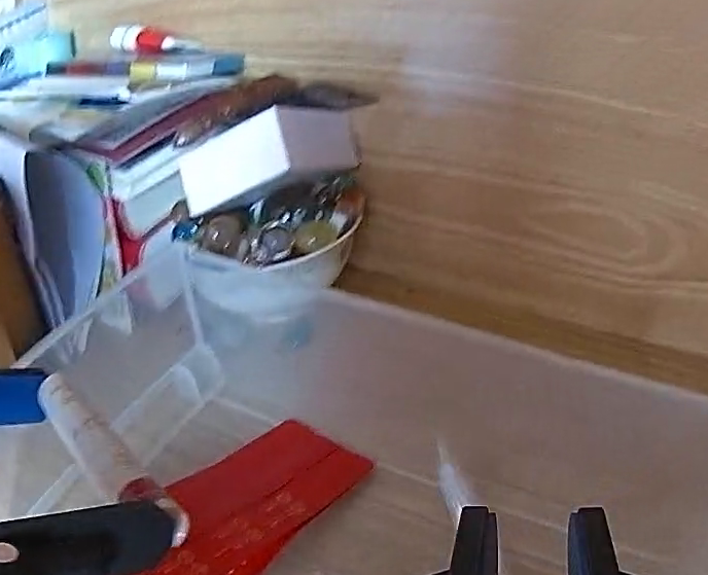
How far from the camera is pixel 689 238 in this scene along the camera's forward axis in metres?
0.288

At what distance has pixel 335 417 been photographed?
292 millimetres

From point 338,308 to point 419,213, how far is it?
13.7 cm

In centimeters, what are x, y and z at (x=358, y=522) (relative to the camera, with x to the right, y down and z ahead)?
(-0.1, 9.3, 24.5)

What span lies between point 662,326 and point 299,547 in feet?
0.735

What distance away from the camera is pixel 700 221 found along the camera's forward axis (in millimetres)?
282

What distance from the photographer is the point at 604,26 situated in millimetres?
265

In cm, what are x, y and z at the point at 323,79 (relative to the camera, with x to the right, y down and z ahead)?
(-2.3, -12.2, 36.3)

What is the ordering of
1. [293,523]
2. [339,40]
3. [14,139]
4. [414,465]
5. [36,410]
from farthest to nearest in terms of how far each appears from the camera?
[339,40], [14,139], [414,465], [293,523], [36,410]

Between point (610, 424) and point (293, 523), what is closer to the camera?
point (610, 424)

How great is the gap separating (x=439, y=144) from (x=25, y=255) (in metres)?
0.238

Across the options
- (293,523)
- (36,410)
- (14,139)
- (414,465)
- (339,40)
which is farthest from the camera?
(339,40)

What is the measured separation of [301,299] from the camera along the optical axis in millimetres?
261

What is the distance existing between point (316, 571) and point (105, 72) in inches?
12.26

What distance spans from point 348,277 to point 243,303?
0.405 feet

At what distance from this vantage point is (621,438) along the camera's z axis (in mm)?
212

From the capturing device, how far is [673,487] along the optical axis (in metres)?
0.207

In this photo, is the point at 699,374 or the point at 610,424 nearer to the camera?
the point at 610,424

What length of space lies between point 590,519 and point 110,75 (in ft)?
1.175

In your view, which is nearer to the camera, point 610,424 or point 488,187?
point 610,424

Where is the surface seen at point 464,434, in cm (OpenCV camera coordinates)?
(4.5, 6.1, 25.6)

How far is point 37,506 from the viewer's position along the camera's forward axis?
0.240 meters

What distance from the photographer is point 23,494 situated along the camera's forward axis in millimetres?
242
